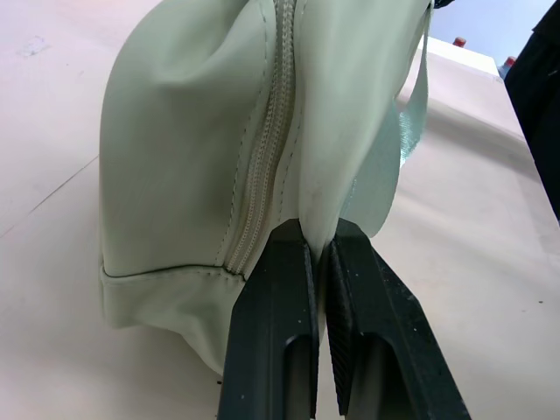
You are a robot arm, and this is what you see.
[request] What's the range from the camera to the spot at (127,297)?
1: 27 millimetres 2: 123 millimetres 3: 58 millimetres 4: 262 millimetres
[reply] 2
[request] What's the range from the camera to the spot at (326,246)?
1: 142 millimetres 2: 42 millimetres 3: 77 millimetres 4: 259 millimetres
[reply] 3
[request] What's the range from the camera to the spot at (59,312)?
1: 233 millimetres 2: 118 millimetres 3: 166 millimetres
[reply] 3
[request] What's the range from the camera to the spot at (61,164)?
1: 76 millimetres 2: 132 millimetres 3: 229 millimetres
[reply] 3
